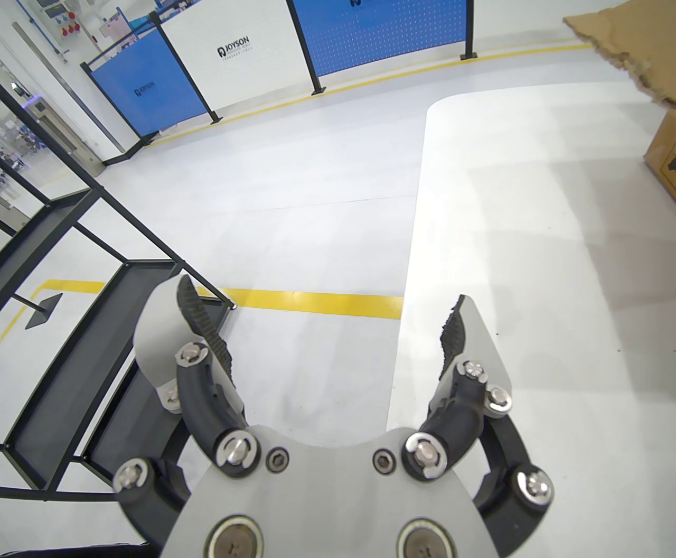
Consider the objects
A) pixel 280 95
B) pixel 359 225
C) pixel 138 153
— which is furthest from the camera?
pixel 138 153

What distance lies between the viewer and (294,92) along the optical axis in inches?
99.92

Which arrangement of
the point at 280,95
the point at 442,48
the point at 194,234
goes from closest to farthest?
1. the point at 194,234
2. the point at 442,48
3. the point at 280,95

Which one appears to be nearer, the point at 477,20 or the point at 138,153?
the point at 477,20

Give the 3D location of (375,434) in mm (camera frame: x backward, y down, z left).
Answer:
(-748, 448, -145)

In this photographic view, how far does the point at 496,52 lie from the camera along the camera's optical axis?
193.6 centimetres

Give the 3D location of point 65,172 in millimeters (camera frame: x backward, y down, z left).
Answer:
(-3572, -1718, 4025)

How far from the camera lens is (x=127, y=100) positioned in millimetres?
2937

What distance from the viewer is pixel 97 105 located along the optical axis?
292.1 centimetres

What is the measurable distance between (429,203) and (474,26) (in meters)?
2.714

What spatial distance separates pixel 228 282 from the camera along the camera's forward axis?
50.38 inches

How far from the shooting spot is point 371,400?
2.632 feet

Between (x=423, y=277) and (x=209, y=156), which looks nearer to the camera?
(x=423, y=277)

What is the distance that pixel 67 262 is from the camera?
1998 millimetres

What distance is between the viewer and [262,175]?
1.786 m

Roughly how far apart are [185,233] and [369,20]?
2.280m

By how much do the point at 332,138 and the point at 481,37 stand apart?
1581mm

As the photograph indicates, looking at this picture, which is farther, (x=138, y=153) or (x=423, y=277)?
(x=138, y=153)

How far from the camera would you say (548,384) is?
0.187 metres

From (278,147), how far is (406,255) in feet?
4.960

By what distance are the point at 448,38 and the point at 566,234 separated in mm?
2718

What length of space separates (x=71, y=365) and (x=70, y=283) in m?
1.511

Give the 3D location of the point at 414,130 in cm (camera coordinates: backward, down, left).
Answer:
(-157.0, -97.3, -55.1)
